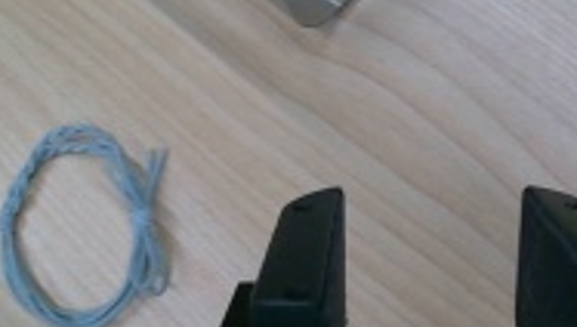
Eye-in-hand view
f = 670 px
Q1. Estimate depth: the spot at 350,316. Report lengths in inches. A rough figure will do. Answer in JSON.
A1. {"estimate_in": 8}

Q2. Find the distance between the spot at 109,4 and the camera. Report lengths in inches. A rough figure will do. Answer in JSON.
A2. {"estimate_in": 9}

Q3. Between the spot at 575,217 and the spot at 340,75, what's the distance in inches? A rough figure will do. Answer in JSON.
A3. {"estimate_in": 5}

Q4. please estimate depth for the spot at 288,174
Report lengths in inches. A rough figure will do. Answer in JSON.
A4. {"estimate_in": 8}

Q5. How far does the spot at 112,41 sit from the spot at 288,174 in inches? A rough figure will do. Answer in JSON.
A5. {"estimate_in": 3}

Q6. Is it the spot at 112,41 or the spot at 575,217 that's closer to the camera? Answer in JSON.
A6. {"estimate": "spot at 575,217"}

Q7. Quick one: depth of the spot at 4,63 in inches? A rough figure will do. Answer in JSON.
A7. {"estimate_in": 9}

